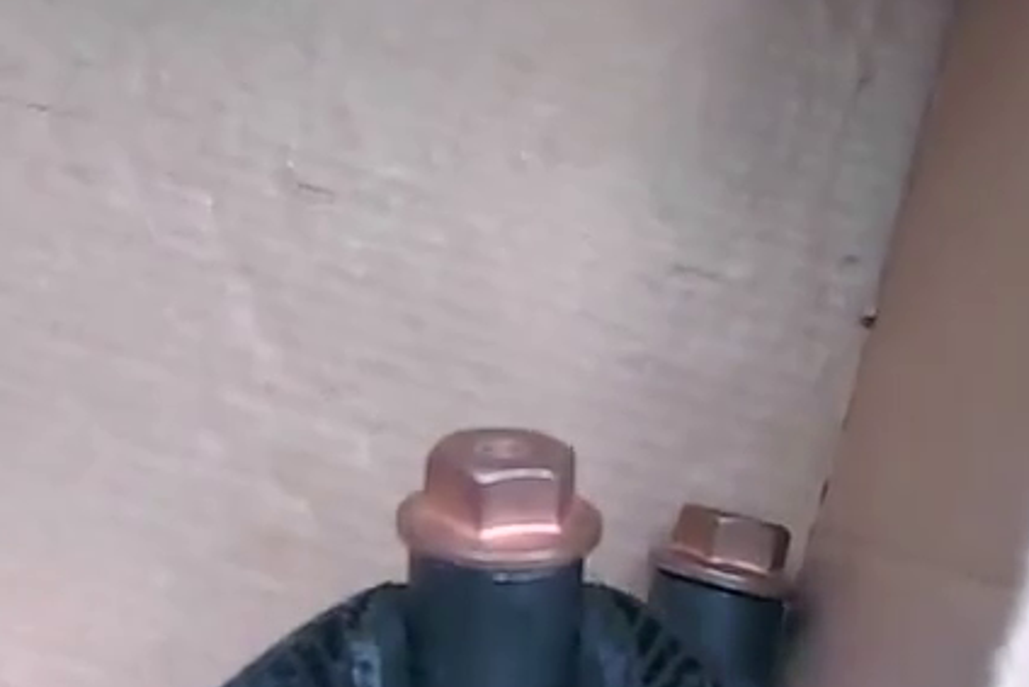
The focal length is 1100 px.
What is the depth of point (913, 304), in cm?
14.7
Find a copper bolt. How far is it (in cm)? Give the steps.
Position in the image: (719, 547)
Endpoints: (671, 536), (784, 564)
Apparent span = sqrt((784 - 671)^2 + (564 - 536)^2) = 116 px
Actual span ≈ 1.6 cm
Depth = focal length * actual span / apparent span = 1100 * 1.6 / 116 = 15.2 cm
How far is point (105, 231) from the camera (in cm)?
16.5
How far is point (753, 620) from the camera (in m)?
0.145
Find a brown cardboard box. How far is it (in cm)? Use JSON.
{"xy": [239, 163], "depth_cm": 16.6}
